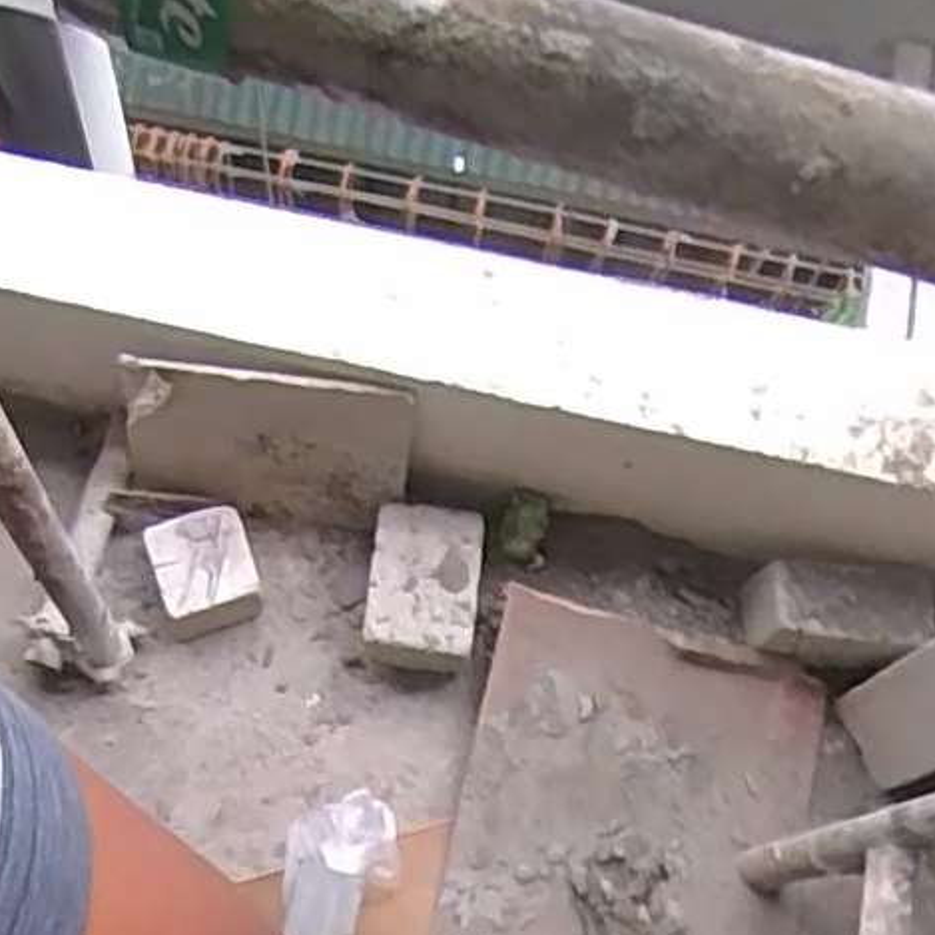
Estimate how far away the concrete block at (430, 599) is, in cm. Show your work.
Edge pixels: (435, 506), (412, 671)
Real span ≈ 22.0 cm
Span in the image = √((435 − 412)² + (671 − 506)²) = 167 px
Focal length ≈ 1150 px
Depth = focal length × real span ÷ span in the image = 1150 × 22.0 ÷ 167 = 151.5 cm
